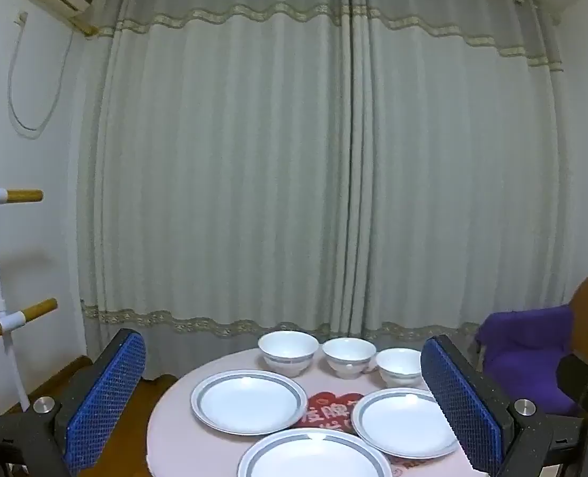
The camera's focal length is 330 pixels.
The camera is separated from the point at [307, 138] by 5.2 feet.
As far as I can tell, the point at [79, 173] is 5.4 feet from the camera.
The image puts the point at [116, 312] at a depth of 5.9 feet.
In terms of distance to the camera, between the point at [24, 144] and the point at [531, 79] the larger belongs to the point at [531, 79].
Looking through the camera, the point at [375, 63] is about 4.9 feet away.
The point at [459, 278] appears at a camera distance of 5.2 feet.
